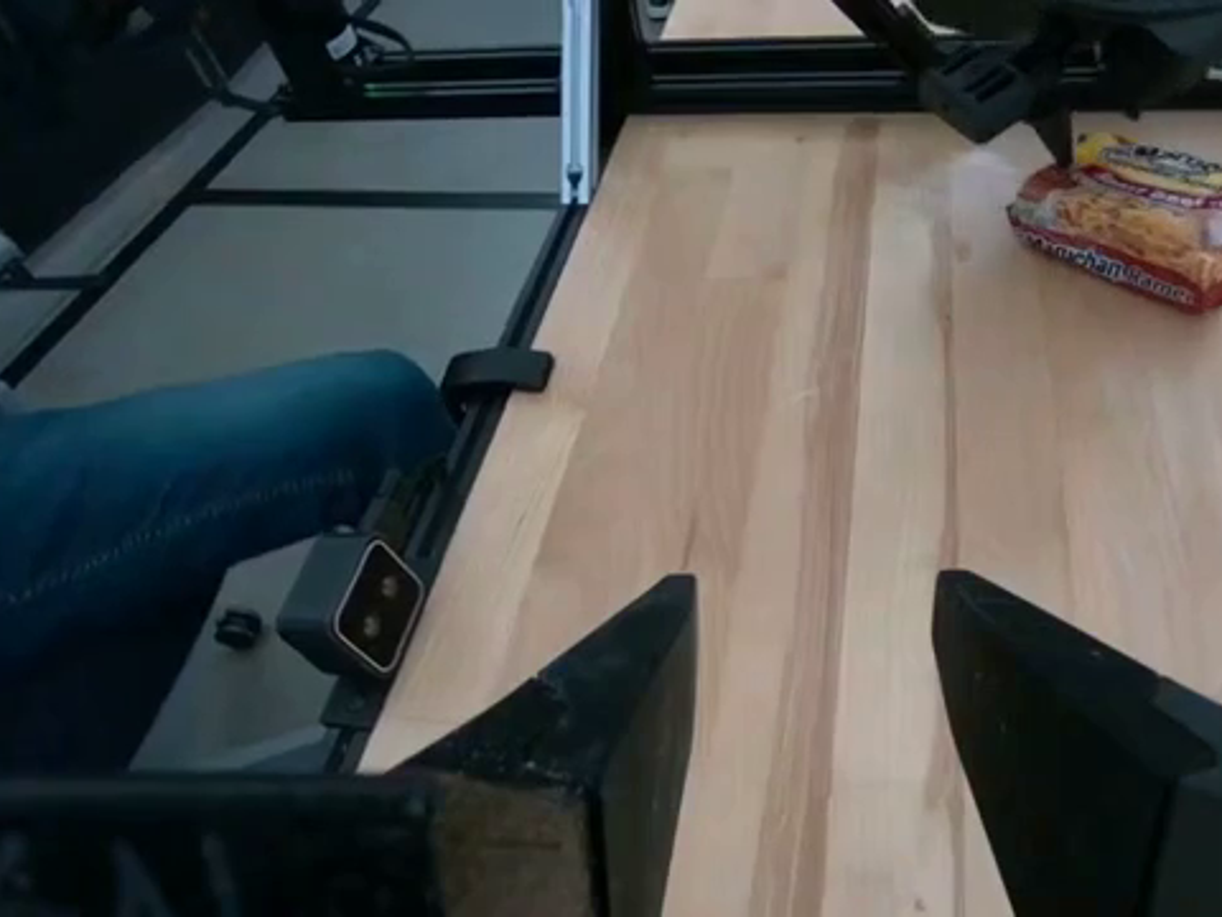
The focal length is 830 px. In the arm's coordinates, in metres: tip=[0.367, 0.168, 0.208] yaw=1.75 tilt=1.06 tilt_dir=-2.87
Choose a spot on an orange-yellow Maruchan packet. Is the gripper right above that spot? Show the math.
Orange-yellow Maruchan packet: at (1157, 217)
Spot straight below the gripper: below the picture
Gap right in the picture ≈ 0.180 m
Gap up in the picture ≈ 0.311 m
Picture right, in the arm's axes = (cos(yaw), sin(yaw)) = (cos(1.75), sin(1.75)) = (-0.178, 0.984)
Picture up, in the arm's axes = (-sin(yaw), cos(yaw)) = (-0.984, -0.178)
Move = gap right * picture right + gap up * picture up = 0.180 * (-0.178, 0.984) + 0.311 * (-0.984, -0.178) = (-0.338, 0.122) m
New position = tip + move = (0.367, 0.168) + (-0.338, 0.122) = (0.029, 0.290) m
Length of the move = sqrt((-0.338)^2 + 0.122^2) = 0.359 m
Lined up (within 0.02 m)? 0.359 >= 0.02, so no
